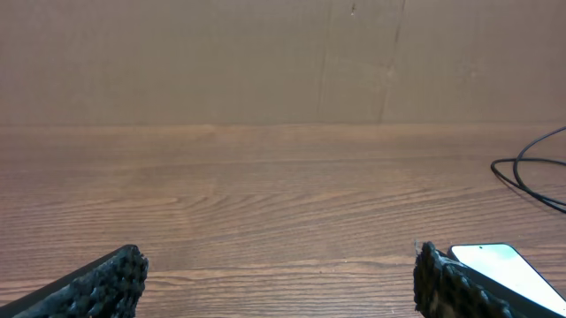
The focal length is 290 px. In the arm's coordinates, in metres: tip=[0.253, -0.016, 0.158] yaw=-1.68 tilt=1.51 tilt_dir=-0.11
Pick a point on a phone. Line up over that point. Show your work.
Phone: at (493, 260)
Spot straight below the gripper: below the picture
Gap right in the picture ≈ 0.234 m
Gap up in the picture ≈ 0.148 m
Picture right, in the arm's axes = (cos(yaw), sin(yaw)) = (cos(-1.68), sin(-1.68)) = (-0.109, -0.994)
Picture up, in the arm's axes = (-sin(yaw), cos(yaw)) = (0.994, -0.109)
Move = gap right · picture right + gap up · picture up = 0.234 · (-0.109, -0.994) + 0.148 · (0.994, -0.109) = (0.122, -0.249) m
Goal = tip + move = (0.253, -0.016) + (0.122, -0.249) = (0.375, -0.265) m
Distance to move = √(0.122² + (-0.249)²) = 0.277 m
Already lined up (within 0.02 m)? 0.277 ≥ 0.02, so no
